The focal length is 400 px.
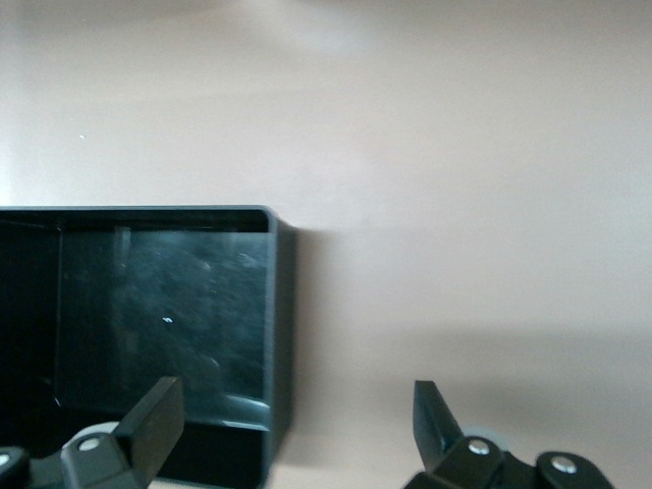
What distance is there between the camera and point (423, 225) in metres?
0.401

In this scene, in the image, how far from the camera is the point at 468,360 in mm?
387

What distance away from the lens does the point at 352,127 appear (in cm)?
41.9

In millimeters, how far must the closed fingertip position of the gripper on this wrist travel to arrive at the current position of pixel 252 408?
291

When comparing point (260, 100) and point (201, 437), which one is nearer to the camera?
point (201, 437)

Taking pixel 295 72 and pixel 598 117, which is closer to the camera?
pixel 598 117

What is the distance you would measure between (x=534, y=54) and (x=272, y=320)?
1.173 feet

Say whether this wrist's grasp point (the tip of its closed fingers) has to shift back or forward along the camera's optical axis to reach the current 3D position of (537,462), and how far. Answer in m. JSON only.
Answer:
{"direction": "back", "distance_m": 0.065}

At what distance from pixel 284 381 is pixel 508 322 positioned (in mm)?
223

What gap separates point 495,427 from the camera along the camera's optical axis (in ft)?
1.246

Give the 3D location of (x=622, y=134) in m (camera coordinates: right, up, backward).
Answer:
(0.277, 0.104, -0.367)

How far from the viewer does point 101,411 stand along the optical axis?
45.4cm

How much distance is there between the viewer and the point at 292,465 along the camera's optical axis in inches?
16.48

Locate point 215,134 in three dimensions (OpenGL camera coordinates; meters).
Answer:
(-0.130, 0.128, -0.451)

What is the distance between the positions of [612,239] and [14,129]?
0.706 m

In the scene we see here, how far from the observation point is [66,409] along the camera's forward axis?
0.456 metres

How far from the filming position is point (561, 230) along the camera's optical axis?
375mm

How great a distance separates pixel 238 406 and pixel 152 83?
391 millimetres

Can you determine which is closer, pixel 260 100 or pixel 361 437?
pixel 361 437

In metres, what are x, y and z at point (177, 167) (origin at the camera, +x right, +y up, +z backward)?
(-0.176, 0.092, -0.459)

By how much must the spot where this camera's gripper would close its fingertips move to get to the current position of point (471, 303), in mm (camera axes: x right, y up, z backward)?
(152, 3, -225)

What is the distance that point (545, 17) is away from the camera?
384 millimetres

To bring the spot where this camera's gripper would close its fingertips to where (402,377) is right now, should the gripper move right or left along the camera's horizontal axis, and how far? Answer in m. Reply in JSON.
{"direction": "right", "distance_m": 0.086}

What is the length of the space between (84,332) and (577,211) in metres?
0.552

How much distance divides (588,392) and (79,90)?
0.661 metres
